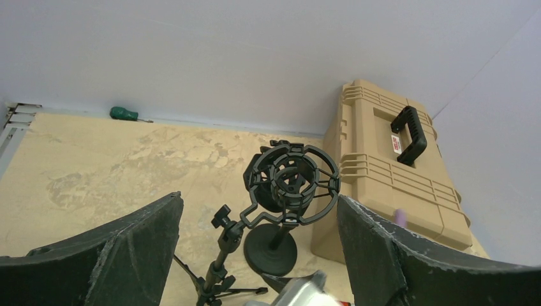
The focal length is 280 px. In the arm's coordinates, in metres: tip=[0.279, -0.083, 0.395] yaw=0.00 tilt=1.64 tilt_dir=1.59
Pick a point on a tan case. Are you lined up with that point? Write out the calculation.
Tan case: pixel (389, 185)
Going straight down, the gripper lands: below the image
Gap right in the image: about 0.264 m
Gap up in the image: about 0.204 m
Image right, in the arm's axes = (cos(yaw), sin(yaw)) = (cos(0.00), sin(0.00)) = (1.000, 0.000)
Image up, in the arm's axes = (-sin(yaw), cos(yaw)) = (0.000, 1.000)
Move = gap right * image right + gap up * image up = 0.264 * (1.000, 0.000) + 0.204 * (0.000, 1.000) = (0.264, 0.204) m
New position = tip + move = (0.279, -0.083) + (0.264, 0.204) = (0.543, 0.121) m
Distance to move = sqrt(0.264^2 + 0.204^2) = 0.334 m
Lined up (within 0.02 m)? 0.334 >= 0.02, so no
